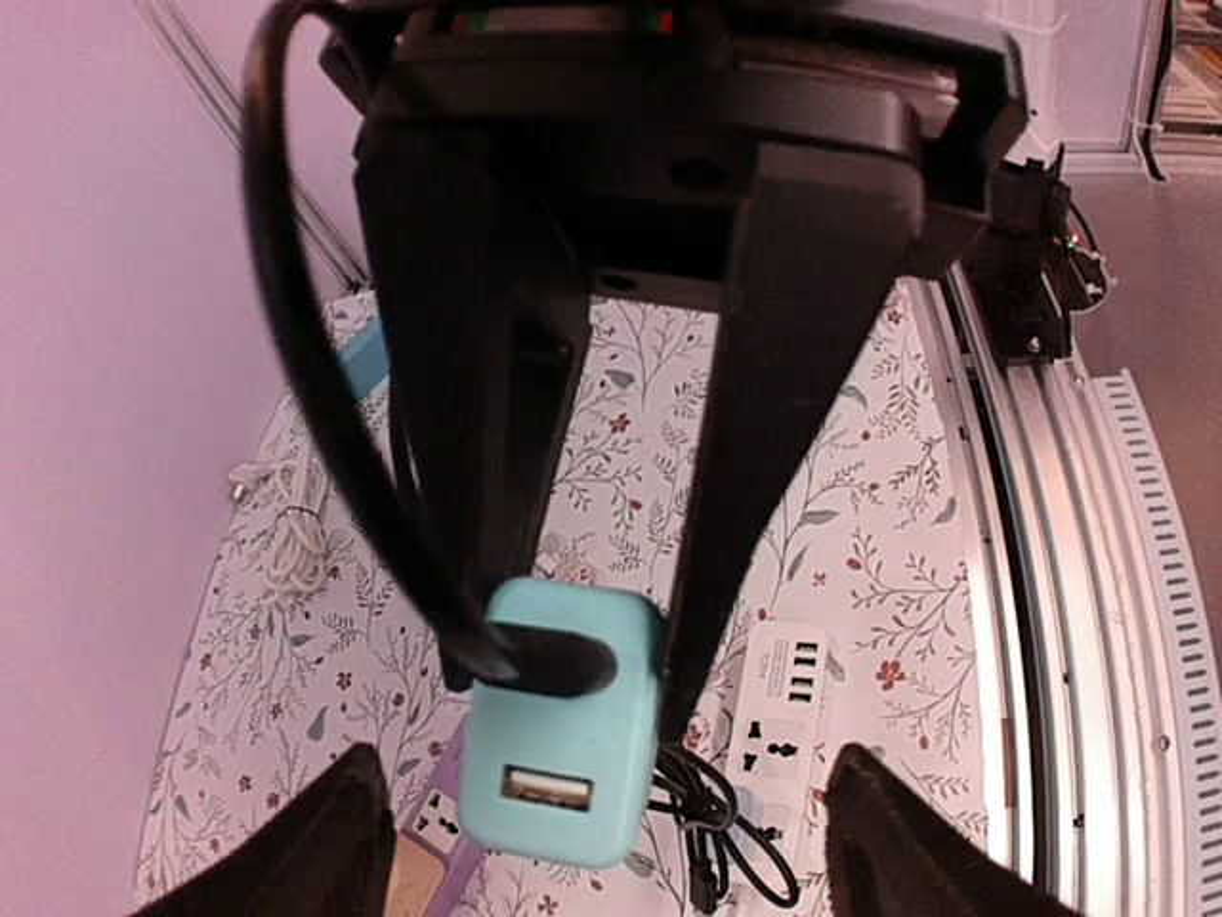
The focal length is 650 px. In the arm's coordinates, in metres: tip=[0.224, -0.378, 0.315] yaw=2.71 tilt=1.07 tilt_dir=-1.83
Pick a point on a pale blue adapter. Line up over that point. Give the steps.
Pale blue adapter: pixel (558, 772)
Spot straight below the gripper: (607, 786)
Offset right in the image ~ -0.001 m
Offset up in the image ~ 0.000 m
Image right, in the arm's axes = (cos(yaw), sin(yaw)) = (cos(2.71), sin(2.71)) = (-0.908, 0.418)
Image up, in the arm's axes = (-sin(yaw), cos(yaw)) = (-0.418, -0.908)
Move = offset right * image right + offset up * image up = -0.001 * (-0.908, 0.418) + 0.000 * (-0.418, -0.908) = (0.001, 0.000) m
Goal = tip + move = (0.224, -0.378) + (0.001, 0.000) = (0.225, -0.378) m
Distance to move = sqrt(0.001**2 + 0.000**2) = 0.001 m
Lined up already (within 0.02 m)? 0.001 < 0.02, so yes
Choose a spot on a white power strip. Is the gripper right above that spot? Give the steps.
White power strip: pixel (791, 669)
Spot straight below the gripper: (607, 786)
Offset right in the image ~ 0.026 m
Offset up in the image ~ 0.090 m
Image right, in the arm's axes = (cos(yaw), sin(yaw)) = (cos(2.71), sin(2.71)) = (-0.908, 0.418)
Image up, in the arm's axes = (-sin(yaw), cos(yaw)) = (-0.418, -0.908)
Move = offset right * image right + offset up * image up = 0.026 * (-0.908, 0.418) + 0.090 * (-0.418, -0.908) = (-0.061, -0.071) m
Goal = tip + move = (0.224, -0.378) + (-0.061, -0.071) = (0.163, -0.449) m
Distance to move = sqrt((-0.061)**2 + (-0.071)**2) = 0.094 m
Lined up (within 0.02 m)? 0.094 >= 0.02, so no
